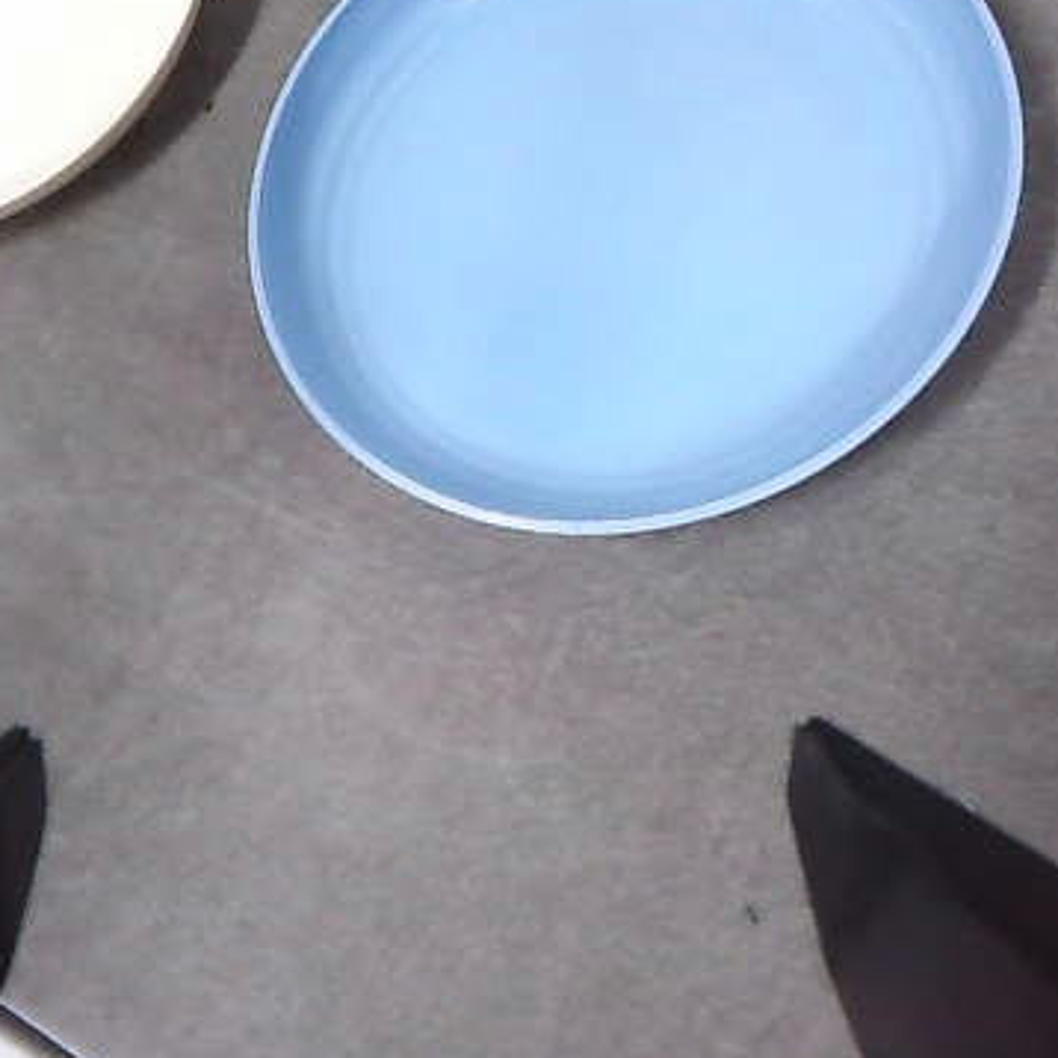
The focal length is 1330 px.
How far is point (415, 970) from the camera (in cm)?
32.0
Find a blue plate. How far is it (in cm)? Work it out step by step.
Pixel: (639, 178)
Edge pixels: (252, 190), (1018, 190)
Size in pixels = 1018 - 252 = 766 px
Real size ~ 19.8 cm
Depth = focal length * real size / size in pixels = 1330 * 19.8 / 766 = 34.4 cm
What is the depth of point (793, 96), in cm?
36.2
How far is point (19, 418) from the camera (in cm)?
40.5
